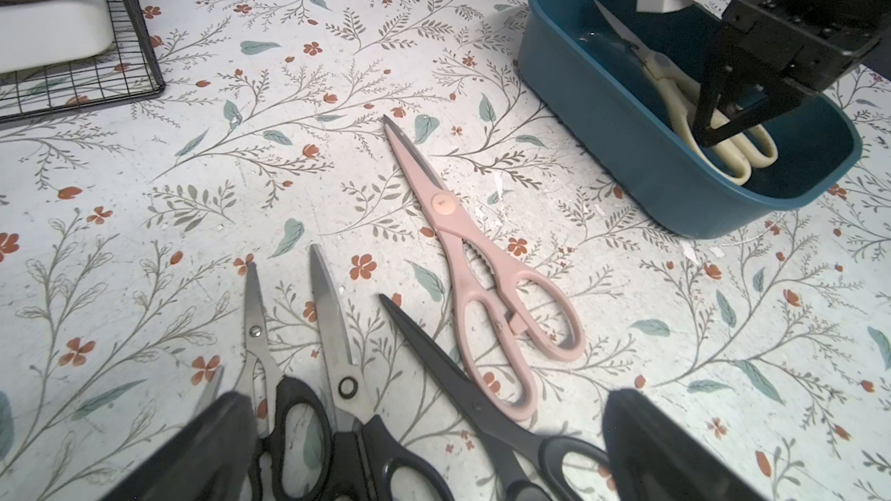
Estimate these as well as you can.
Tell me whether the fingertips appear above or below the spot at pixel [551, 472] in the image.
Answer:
above
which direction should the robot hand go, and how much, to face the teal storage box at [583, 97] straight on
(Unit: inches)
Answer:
right: 4.7 inches, up: 1.0 inches
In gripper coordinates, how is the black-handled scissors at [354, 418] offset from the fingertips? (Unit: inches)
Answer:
left: 1.4 inches, down: 3.4 inches, forward: 2.2 inches
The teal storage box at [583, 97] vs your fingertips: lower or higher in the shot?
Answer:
higher
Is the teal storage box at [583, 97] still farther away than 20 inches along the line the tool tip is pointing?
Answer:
no
